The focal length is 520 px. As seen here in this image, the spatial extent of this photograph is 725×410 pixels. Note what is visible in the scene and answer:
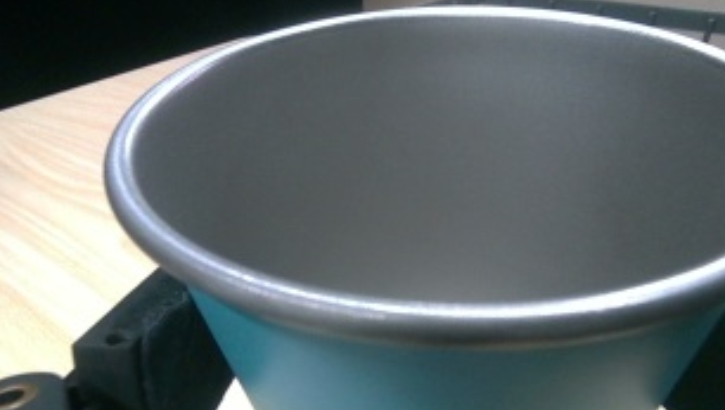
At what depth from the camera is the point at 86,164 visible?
0.375m

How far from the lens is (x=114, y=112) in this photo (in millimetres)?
460

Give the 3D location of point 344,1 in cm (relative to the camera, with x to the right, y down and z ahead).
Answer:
(-4.4, -53.6, 139.1)

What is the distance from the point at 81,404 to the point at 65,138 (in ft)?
1.350

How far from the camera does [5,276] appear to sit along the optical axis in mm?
270

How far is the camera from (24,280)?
0.265 m

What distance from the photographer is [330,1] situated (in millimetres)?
1371

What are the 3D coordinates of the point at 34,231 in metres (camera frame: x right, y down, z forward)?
(-0.189, 0.015, 0.305)

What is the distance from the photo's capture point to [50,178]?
360 mm

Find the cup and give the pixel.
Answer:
(467, 280)

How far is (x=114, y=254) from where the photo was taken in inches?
11.02

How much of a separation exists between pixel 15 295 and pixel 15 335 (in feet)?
0.103

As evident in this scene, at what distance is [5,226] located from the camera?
311 mm

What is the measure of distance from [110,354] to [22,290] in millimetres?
240

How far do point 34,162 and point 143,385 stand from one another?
38.4 centimetres
